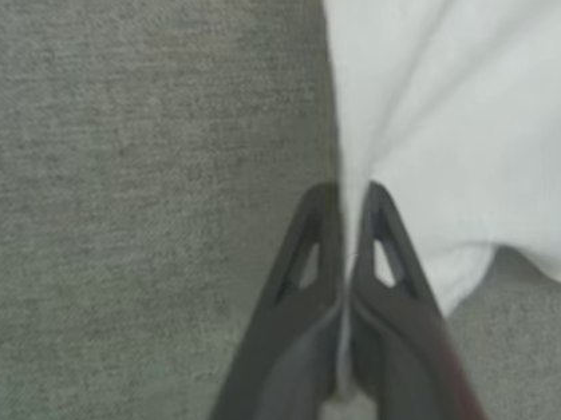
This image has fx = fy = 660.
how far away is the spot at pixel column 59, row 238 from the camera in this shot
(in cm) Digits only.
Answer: 12.8
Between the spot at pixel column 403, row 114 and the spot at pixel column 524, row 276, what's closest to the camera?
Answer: spot at pixel column 403, row 114
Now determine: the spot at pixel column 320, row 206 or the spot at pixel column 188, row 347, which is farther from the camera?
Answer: spot at pixel column 188, row 347
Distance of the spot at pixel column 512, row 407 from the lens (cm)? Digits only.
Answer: 15.6
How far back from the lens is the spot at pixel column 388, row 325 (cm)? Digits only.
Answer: 7.6
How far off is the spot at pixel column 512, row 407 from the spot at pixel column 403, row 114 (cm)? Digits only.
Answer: 7.9
